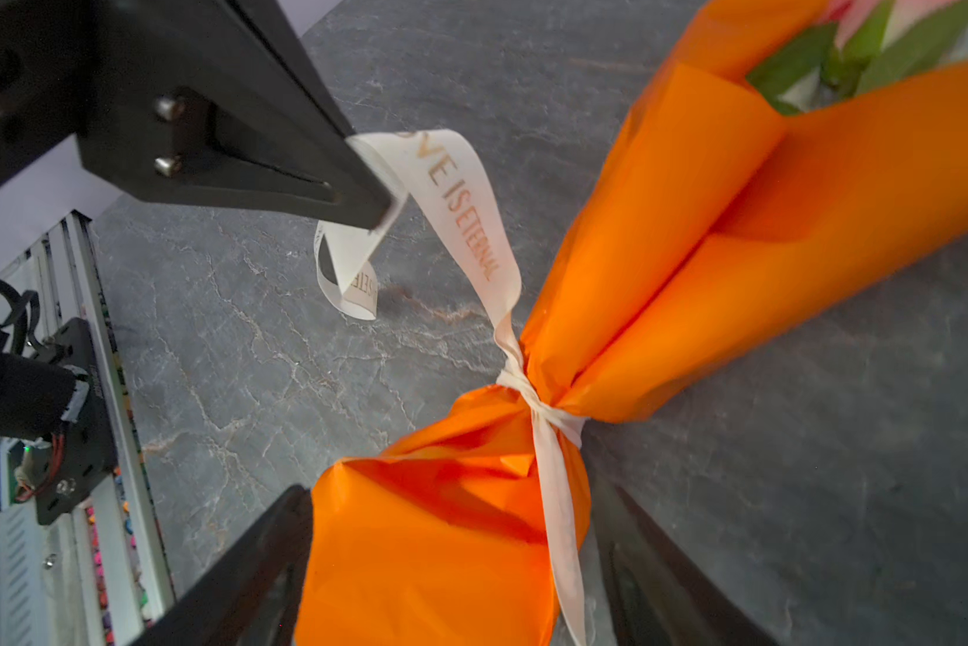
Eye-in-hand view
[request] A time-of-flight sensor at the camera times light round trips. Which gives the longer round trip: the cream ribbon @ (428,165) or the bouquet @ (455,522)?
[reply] The bouquet.
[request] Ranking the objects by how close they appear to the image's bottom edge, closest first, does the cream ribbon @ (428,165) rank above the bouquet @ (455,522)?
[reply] No.
